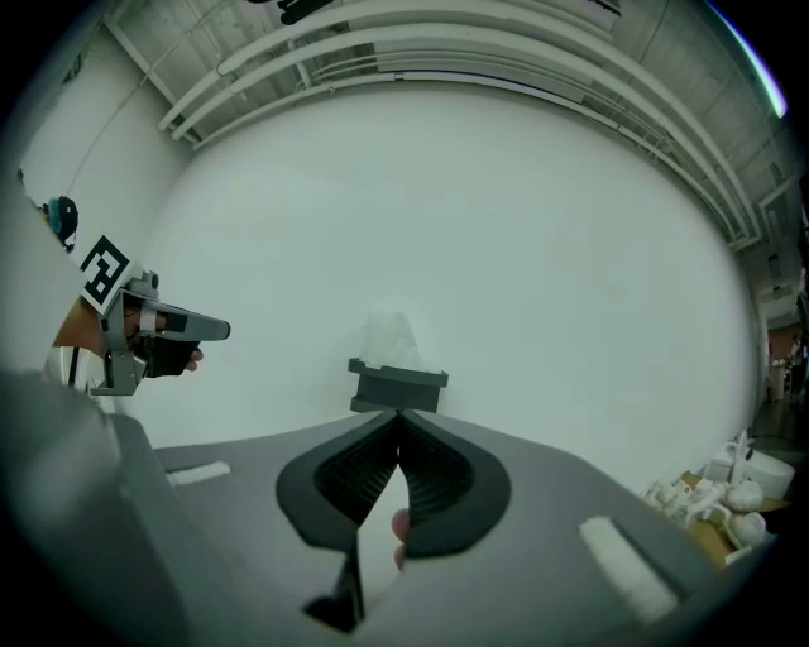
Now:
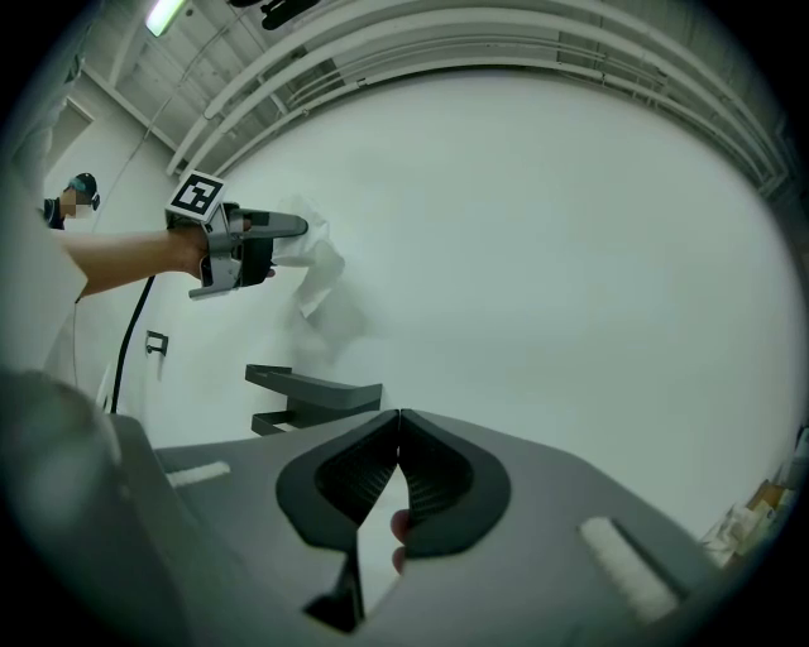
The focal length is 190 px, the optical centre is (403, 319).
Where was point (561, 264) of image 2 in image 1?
[559, 304]
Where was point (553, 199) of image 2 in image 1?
[562, 256]
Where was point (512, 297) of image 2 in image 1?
[530, 321]
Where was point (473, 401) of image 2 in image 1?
[502, 382]
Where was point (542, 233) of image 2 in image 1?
[552, 281]
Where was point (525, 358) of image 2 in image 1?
[532, 358]
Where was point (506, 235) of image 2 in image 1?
[531, 279]
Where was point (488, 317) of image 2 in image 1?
[515, 332]
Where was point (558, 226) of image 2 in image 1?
[562, 278]
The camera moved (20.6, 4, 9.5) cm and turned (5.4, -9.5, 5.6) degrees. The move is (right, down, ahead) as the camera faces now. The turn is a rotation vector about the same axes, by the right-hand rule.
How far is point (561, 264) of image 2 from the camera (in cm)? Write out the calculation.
In image 1: (559, 304)
Lens distortion: too large to triangulate
Estimated depth: about 23.9 cm
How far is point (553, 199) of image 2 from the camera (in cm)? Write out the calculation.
In image 1: (562, 256)
Lens distortion: too large to triangulate
Estimated depth: about 25.9 cm
